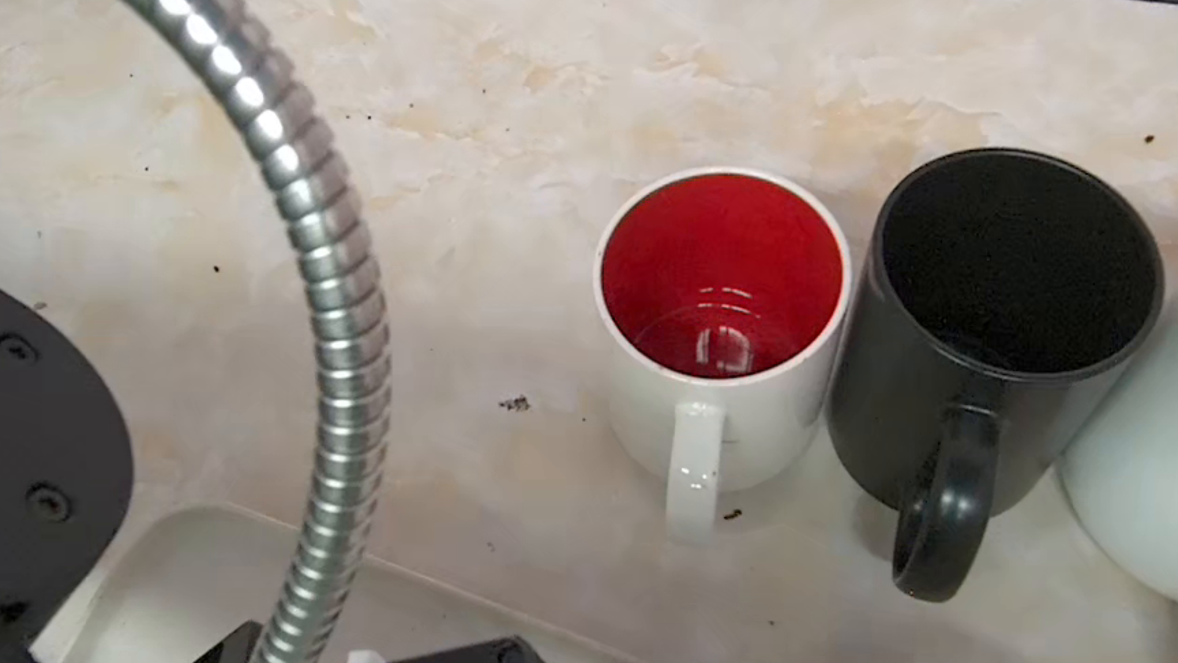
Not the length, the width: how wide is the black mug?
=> 3.0 inches
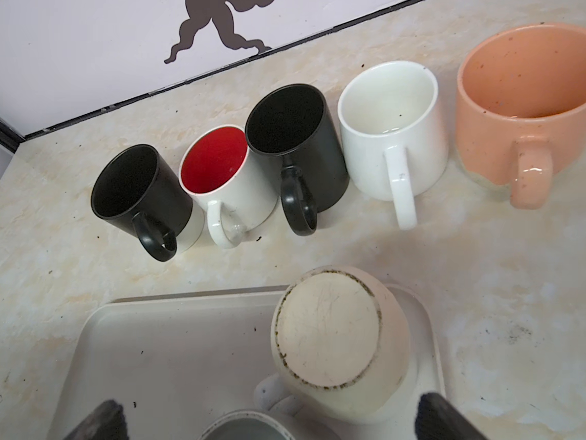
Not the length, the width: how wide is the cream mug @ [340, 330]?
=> 3.3 inches
